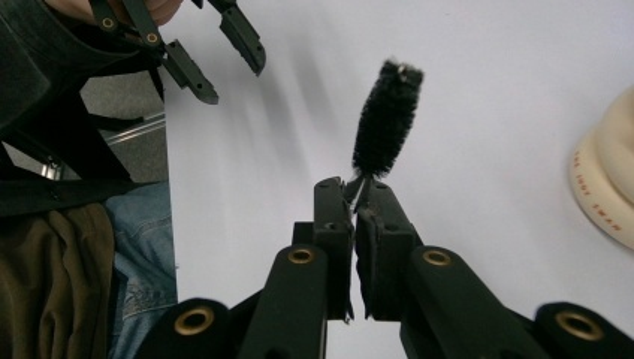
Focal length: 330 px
**Question:** Is point <431, 102> at a shallower depth than point <314, 259>?
A. No
B. Yes
**Answer:** A.

**Question:** how far between point <187, 201> and point <431, 102>
A. 0.122 m
B. 0.067 m
C. 0.222 m
D. 0.036 m
**Answer:** C.

**Question:** What's the depth of point <187, 201> in this frame?
A. 0.275 m
B. 0.589 m
**Answer:** A.

**Question:** point <586, 72> vs point <501, 216>, which is further away
A. point <501, 216>
B. point <586, 72>
**Answer:** B.

**Question:** Estimate depth: point <341, 171>.
A. 0.523 m
B. 1.057 m
C. 0.259 m
D. 0.128 m
**Answer:** C.

**Question:** Checking: how far is point <314, 259> from point <586, 72>?
A. 0.305 m
B. 0.153 m
**Answer:** A.

